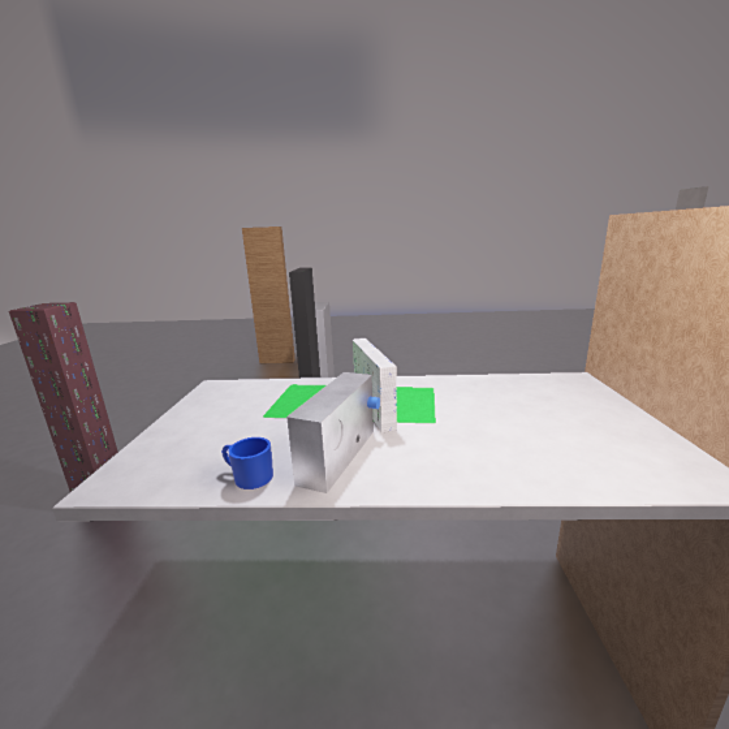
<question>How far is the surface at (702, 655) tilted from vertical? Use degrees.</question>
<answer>0</answer>
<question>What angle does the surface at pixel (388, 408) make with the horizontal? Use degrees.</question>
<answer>90</answer>
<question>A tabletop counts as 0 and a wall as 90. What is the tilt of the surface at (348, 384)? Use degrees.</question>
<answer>1</answer>
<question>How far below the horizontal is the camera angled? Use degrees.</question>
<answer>19</answer>
